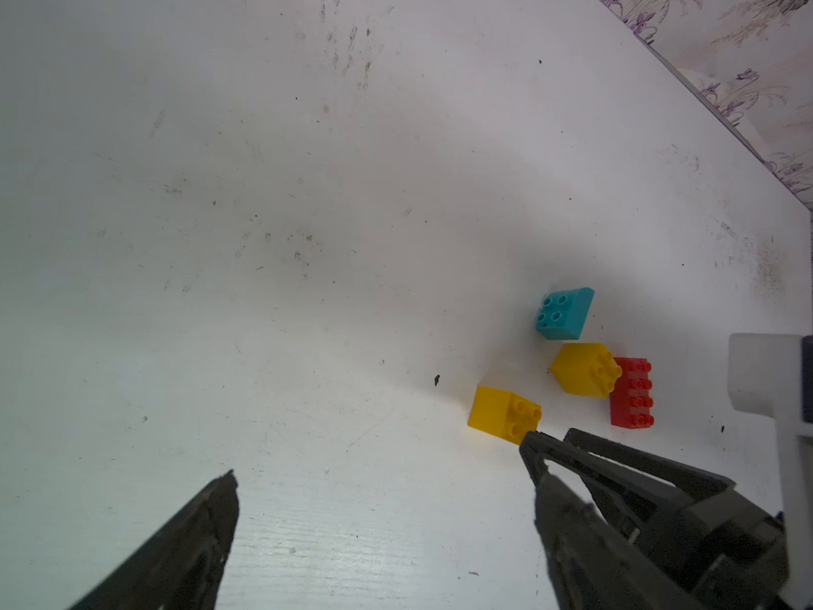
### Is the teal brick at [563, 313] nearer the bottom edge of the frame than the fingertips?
No.

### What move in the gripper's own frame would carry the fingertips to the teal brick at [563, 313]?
Measured from the fingertips in the gripper's frame, the teal brick at [563, 313] lies 15.5 cm to the right, 5.7 cm down and 20.0 cm forward.

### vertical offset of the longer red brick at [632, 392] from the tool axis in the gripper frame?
In the gripper's own frame, the vertical correction needed to align with the longer red brick at [632, 392] is 13.9 cm down.

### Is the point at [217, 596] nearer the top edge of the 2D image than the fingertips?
No.

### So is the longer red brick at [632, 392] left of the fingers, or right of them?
right

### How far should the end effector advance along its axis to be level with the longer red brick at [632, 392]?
19.9 cm along the approach axis.

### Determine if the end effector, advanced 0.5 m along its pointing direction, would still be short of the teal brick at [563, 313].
no

